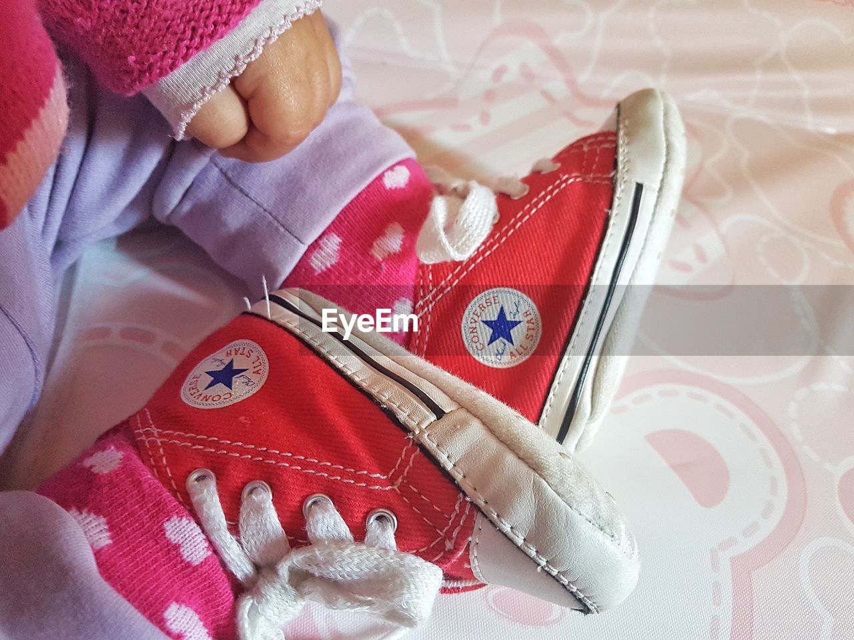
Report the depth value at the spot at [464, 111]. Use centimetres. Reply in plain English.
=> About 31.4 cm.
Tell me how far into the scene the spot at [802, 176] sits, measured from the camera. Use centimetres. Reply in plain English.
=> It's 29.4 cm away.
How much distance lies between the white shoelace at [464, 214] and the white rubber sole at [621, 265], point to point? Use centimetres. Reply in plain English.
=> Somewhere around 4.1 cm.
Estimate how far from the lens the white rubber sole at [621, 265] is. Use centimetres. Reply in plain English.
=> It's about 25.0 cm away.
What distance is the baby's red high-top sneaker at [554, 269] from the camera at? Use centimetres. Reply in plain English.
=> Roughly 24.8 cm.
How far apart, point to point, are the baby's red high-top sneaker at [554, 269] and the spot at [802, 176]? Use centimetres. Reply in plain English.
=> About 9.5 cm.
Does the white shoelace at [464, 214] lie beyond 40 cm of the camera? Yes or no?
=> No.
